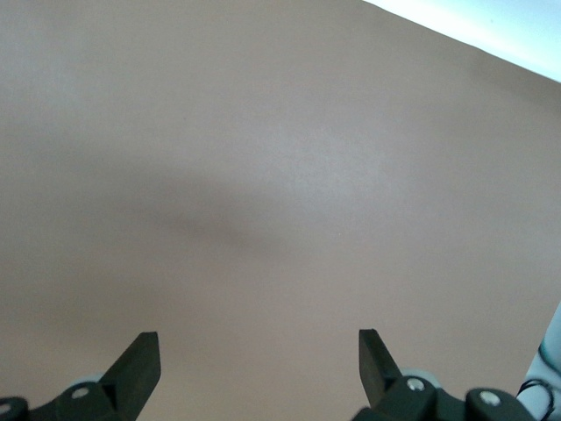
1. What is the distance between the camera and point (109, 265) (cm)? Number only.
59.6
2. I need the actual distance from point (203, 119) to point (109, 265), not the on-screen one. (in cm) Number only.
30.5
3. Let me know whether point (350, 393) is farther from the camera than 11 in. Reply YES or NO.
YES
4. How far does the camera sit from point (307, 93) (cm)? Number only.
57.6
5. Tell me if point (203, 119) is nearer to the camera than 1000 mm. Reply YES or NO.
YES
